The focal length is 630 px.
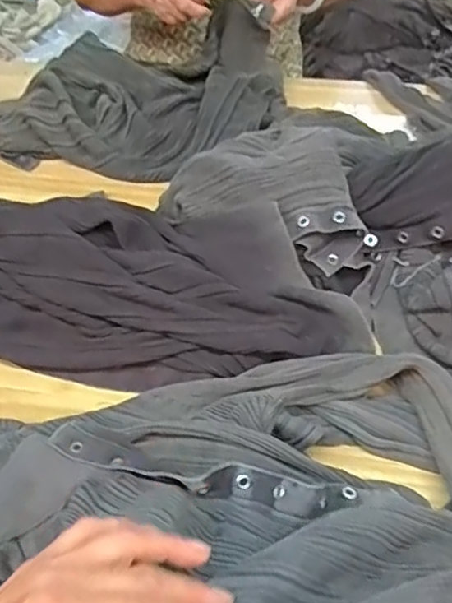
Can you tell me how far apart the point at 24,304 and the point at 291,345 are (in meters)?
0.260

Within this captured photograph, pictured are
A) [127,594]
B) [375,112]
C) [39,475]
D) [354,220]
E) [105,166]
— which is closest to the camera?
[127,594]

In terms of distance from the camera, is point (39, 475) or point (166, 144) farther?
point (166, 144)

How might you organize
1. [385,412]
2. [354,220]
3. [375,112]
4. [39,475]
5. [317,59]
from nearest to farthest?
[39,475], [385,412], [354,220], [375,112], [317,59]

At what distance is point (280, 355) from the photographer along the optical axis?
0.561 m

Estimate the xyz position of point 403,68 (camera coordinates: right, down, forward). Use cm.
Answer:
(57.9, -75.1, 212.4)

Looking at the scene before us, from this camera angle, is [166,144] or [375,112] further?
[375,112]

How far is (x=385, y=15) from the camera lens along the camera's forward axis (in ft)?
6.877

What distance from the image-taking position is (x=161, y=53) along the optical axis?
1119 millimetres

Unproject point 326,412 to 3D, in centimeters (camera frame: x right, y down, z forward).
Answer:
(8.6, 9.6, 53.5)

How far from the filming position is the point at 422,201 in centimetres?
63.4

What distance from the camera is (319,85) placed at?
1.044m

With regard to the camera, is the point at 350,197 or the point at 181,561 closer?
the point at 181,561

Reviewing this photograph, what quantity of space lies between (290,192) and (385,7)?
70.31 inches

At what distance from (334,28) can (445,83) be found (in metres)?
1.507

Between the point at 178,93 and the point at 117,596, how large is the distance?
718mm

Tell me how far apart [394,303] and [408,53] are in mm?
1746

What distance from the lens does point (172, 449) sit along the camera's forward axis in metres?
0.482

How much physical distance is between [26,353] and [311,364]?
27.3 centimetres

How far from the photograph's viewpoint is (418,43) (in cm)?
211.4

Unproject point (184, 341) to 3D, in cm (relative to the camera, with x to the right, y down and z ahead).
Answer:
(-3.8, 3.7, 57.0)

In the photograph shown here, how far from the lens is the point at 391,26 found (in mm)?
2089

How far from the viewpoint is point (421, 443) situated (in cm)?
52.4
